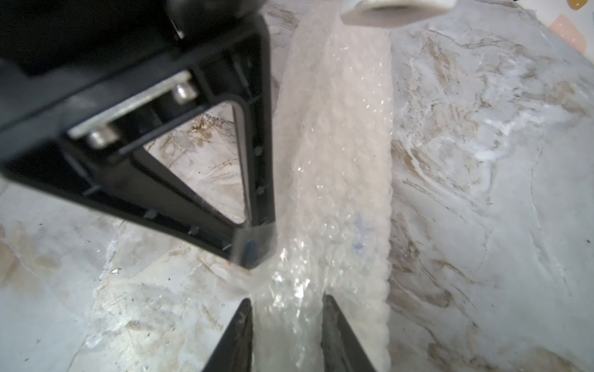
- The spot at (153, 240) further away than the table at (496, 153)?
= No
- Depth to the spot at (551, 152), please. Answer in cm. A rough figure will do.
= 23
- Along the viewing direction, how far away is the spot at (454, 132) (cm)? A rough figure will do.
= 23
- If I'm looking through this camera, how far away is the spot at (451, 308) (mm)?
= 168
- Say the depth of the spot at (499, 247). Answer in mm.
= 190
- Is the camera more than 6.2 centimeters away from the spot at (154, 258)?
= Yes
